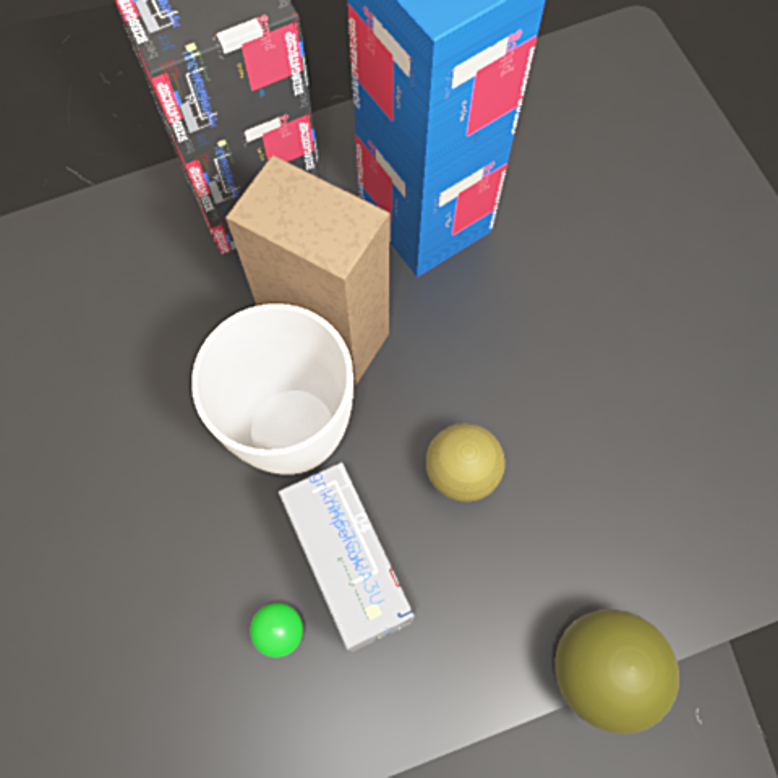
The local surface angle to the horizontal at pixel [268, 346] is 83°.
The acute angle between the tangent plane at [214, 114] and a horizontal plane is 90°.
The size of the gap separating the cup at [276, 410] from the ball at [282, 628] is 7 centimeters.
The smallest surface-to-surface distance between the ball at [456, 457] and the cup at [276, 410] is 5 centimeters.
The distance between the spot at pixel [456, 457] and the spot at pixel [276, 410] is 11 centimeters.
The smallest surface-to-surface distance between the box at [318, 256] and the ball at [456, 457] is 6 centimeters.
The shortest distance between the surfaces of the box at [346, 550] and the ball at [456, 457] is 4 centimeters.
